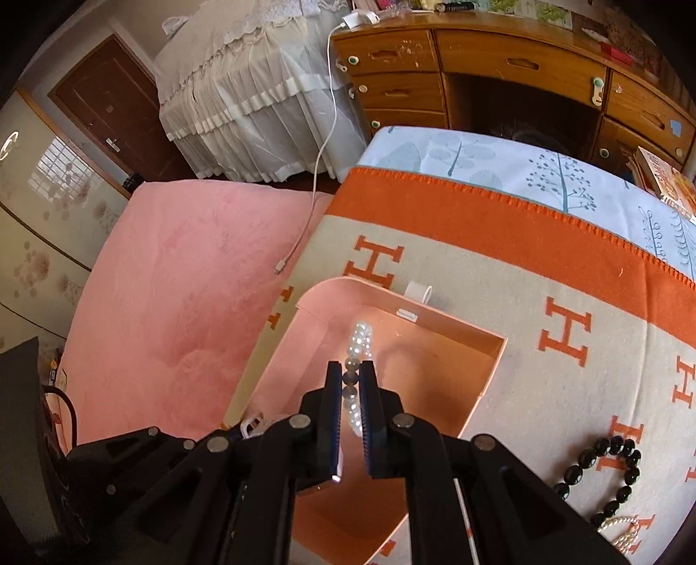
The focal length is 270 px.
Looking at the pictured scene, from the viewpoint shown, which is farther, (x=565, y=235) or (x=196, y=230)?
(x=196, y=230)

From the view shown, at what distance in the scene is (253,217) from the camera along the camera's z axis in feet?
1.731

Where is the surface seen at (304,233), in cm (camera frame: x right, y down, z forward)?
(-7.7, -11.6, 45.2)

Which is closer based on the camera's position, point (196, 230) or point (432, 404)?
point (432, 404)

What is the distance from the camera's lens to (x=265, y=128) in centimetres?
102.3

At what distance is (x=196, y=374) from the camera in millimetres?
426

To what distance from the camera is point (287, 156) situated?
1.183 metres

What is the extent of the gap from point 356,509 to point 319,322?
0.493ft

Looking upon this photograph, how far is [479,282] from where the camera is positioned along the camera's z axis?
0.191m

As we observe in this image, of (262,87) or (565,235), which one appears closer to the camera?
(565,235)

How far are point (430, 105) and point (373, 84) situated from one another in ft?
0.689

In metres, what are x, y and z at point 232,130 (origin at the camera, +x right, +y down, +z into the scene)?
(-0.598, -0.869, 1.070)

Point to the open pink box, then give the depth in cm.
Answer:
(487,374), 13.2 cm

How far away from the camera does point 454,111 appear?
694 mm

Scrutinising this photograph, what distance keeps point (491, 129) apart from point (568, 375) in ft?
3.453

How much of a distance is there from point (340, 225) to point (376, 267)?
0.065 m

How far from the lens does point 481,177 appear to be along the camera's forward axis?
229 millimetres

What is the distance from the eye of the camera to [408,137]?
0.943 ft
